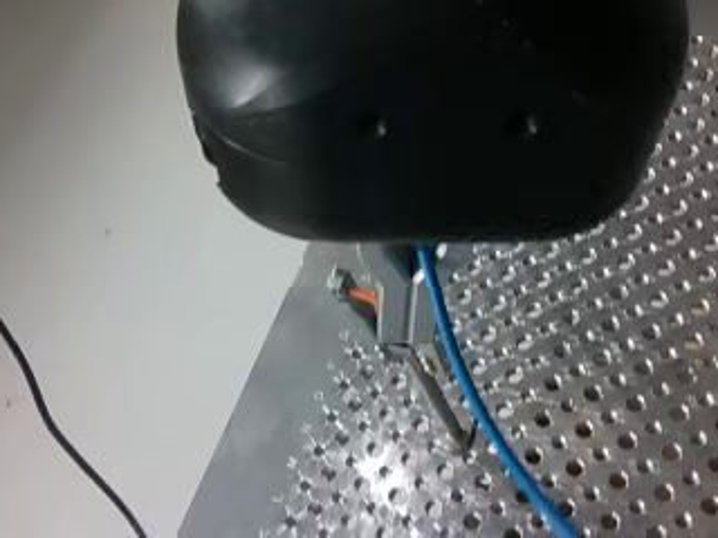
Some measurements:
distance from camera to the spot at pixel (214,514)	373mm
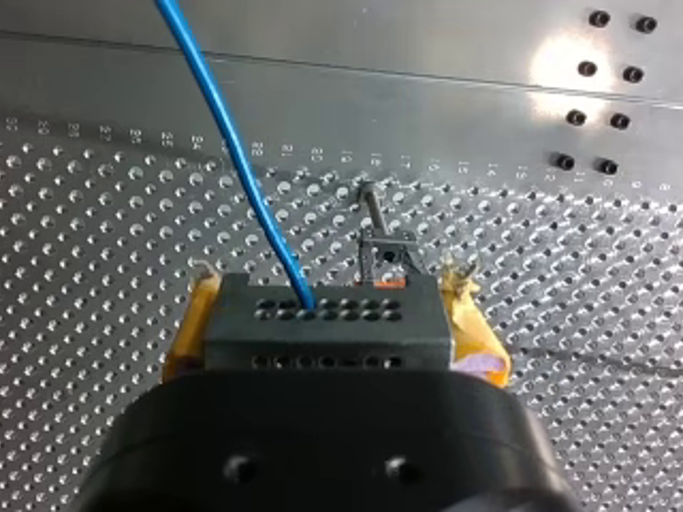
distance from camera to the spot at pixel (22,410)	519mm
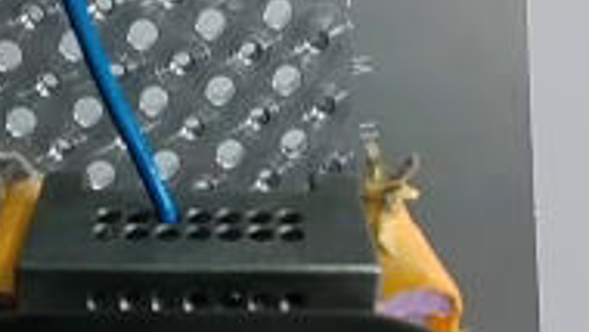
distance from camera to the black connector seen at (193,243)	112mm
